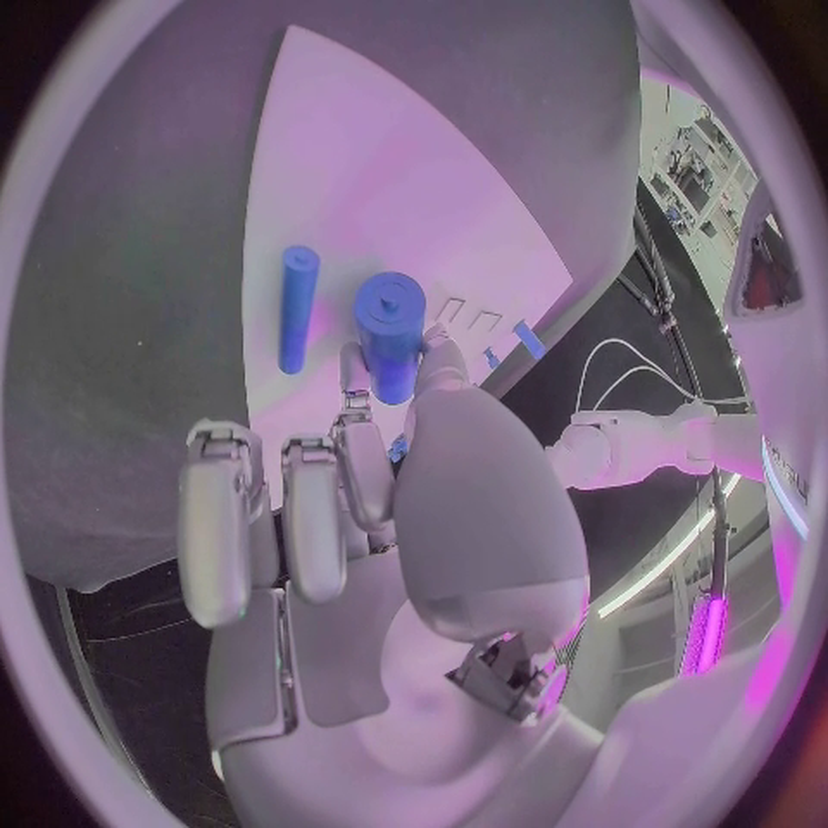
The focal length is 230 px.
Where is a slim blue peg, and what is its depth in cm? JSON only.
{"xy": [295, 309], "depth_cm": 8.0}
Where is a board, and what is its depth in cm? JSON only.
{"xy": [414, 192], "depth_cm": 8.2}
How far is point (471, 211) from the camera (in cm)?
10.4
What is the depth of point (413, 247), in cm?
10.6
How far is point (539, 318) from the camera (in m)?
0.303
